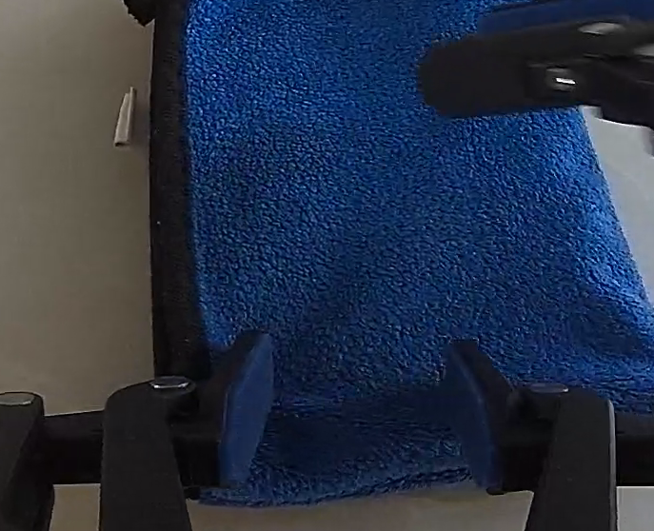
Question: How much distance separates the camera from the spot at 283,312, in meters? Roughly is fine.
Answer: 0.17m

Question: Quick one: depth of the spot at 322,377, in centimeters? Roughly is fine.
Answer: 16cm

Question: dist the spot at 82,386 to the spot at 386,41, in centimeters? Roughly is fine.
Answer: 14cm

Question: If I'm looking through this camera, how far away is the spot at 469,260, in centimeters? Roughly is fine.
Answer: 18cm

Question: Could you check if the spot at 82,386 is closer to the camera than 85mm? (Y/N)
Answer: N

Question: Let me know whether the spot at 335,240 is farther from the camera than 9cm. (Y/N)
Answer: Y

